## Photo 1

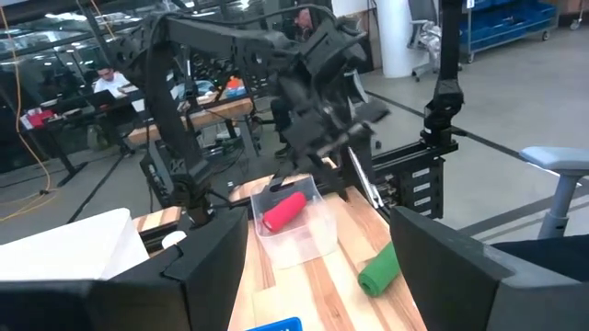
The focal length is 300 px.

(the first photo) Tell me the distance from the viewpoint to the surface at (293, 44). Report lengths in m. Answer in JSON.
{"answer_m": 0.45}
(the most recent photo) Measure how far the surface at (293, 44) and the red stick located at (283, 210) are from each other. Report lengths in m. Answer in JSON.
{"answer_m": 0.33}
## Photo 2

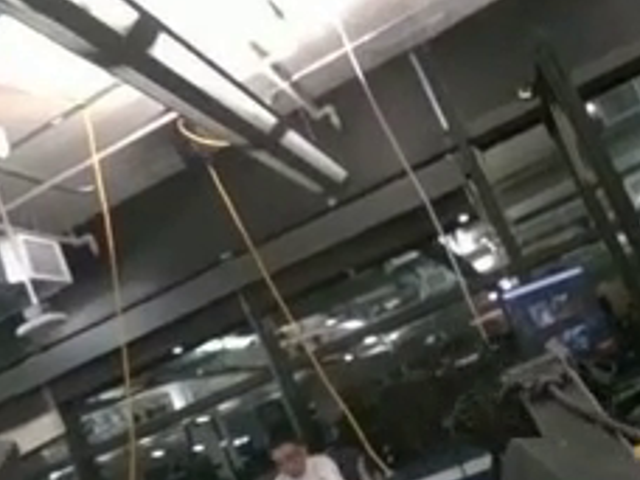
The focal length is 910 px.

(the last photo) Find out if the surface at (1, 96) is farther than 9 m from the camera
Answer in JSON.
{"answer": false}
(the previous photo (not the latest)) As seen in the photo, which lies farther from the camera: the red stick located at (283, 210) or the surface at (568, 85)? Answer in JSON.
{"answer": "surface at (568, 85)"}
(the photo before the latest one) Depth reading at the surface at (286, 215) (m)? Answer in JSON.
{"answer_m": 0.62}
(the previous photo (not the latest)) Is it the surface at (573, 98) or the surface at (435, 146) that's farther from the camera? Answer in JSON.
{"answer": "surface at (573, 98)"}
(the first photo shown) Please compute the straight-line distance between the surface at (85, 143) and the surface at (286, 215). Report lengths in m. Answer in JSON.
{"answer_m": 4.31}
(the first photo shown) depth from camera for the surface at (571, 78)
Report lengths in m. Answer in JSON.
{"answer_m": 3.16}
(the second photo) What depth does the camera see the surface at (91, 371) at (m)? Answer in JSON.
{"answer_m": 4.95}
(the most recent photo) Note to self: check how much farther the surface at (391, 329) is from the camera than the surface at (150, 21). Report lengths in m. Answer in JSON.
{"answer_m": 2.20}
